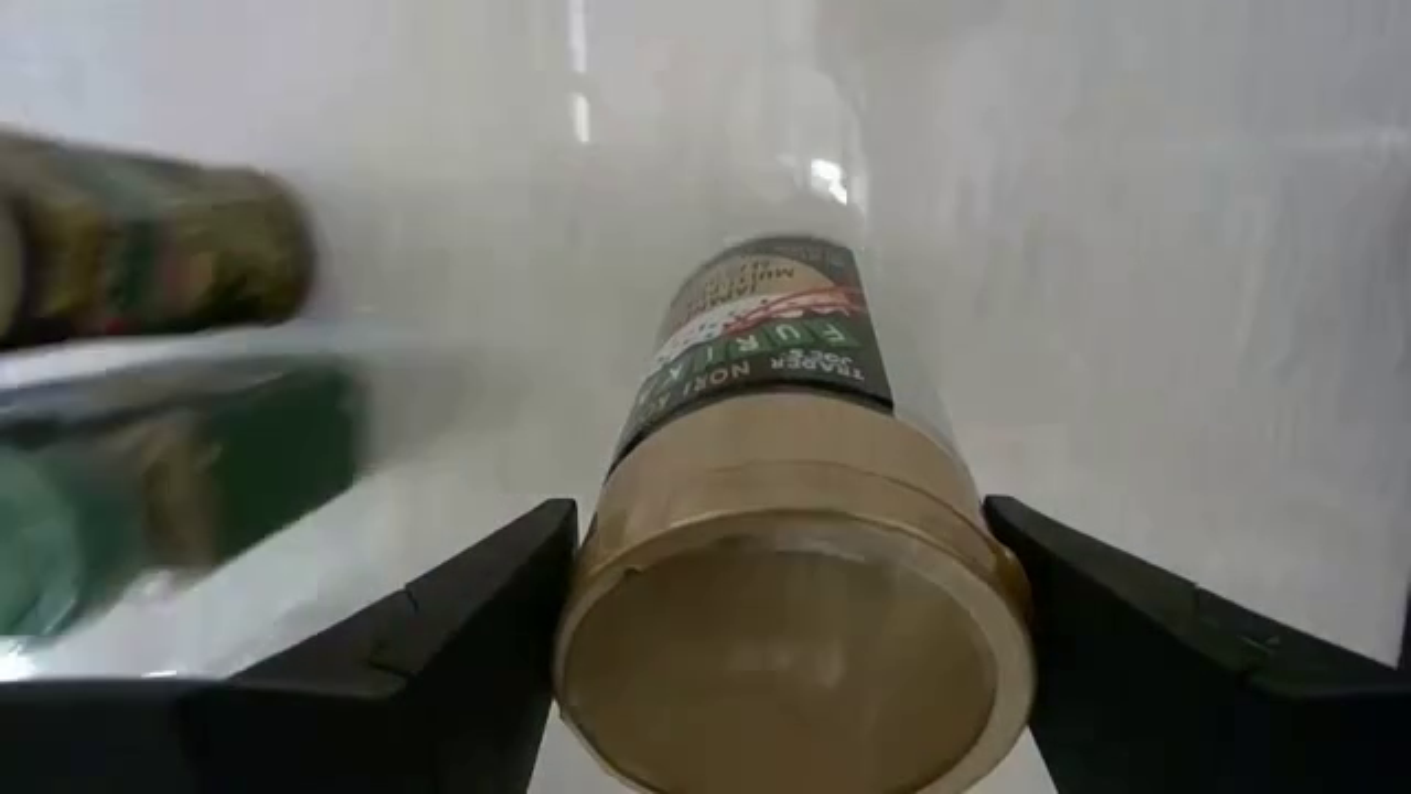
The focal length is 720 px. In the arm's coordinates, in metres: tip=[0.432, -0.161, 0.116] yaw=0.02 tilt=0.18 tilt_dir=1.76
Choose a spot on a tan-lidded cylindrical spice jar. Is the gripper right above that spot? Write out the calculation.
Tan-lidded cylindrical spice jar: at (777, 578)
Going straight down, the gripper lands at: (777, 529)
Error right in the picture: about -0.001 m
Error up in the picture: about 0.005 m, after correcting for the viewing angle (in raw pixels, the point is below the landing spot)
Picture right, in the arm's axes = (cos(yaw), sin(yaw)) = (cos(0.02), sin(0.02)) = (1.000, 0.020)
Picture up, in the arm's axes = (-sin(yaw), cos(yaw)) = (-0.020, 1.000)
Move = error right * picture right + error up * picture up = -0.001 * (1.000, 0.020) + 0.005 * (-0.020, 1.000) = (-0.001, 0.005) m
Goal = tip + move = (0.432, -0.161) + (-0.001, 0.005) = (0.431, -0.156) m
Length of the move = sqrt((-0.001)^2 + 0.005^2) = 0.005 m
Lined up (within 0.02 m)? 0.005 < 0.02, so yes
